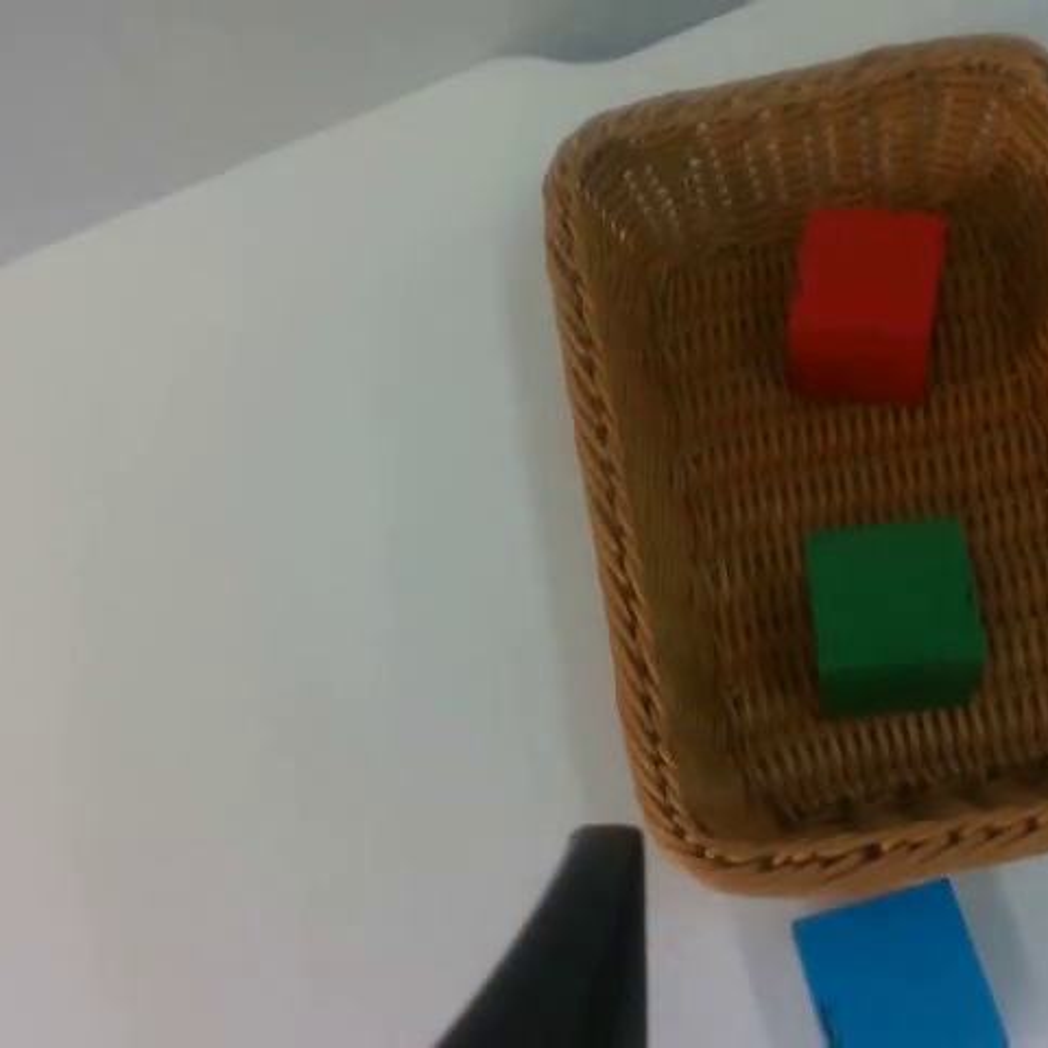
1. To hold on to the blue cube located at (894, 972) for as long as possible while panning, which way should the camera go, left or right?
right
2. If a fog effect that thickens with distance were added to this image, which of the red cube located at (870, 263) or the blue cube located at (894, 972) would look more washed out?
the red cube
3. Under the convention that brightness falls off with distance from the lens in a depth image, which object shows up more dimly, the red cube located at (870, 263) or the blue cube located at (894, 972)?
the red cube
4. In a 1x2 grid whose cells are indexed by increasing x, which cell contains the flat-lying green foam cube located at (898, 632), column 1 or column 0?
column 1
